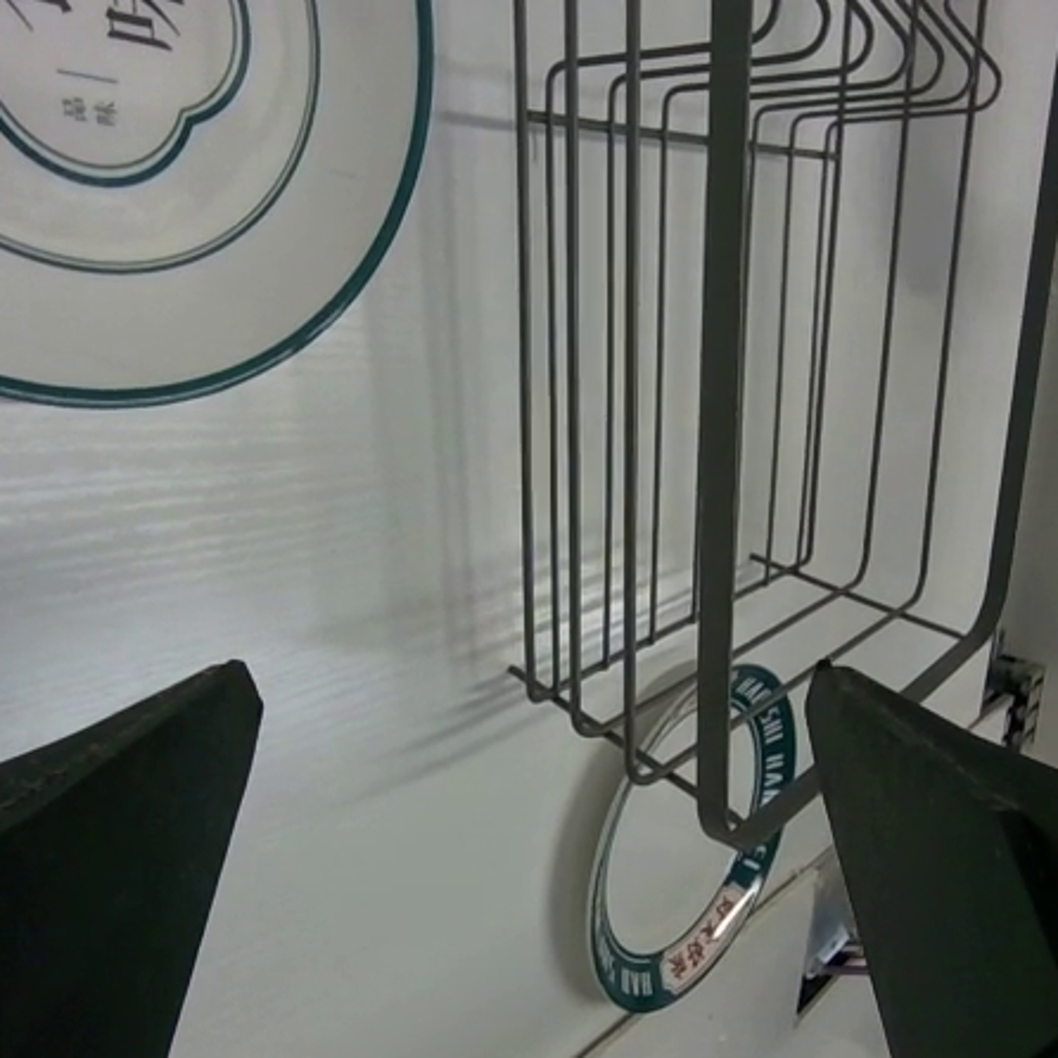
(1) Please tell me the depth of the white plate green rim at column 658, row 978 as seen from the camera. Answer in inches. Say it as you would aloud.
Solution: eighteen inches
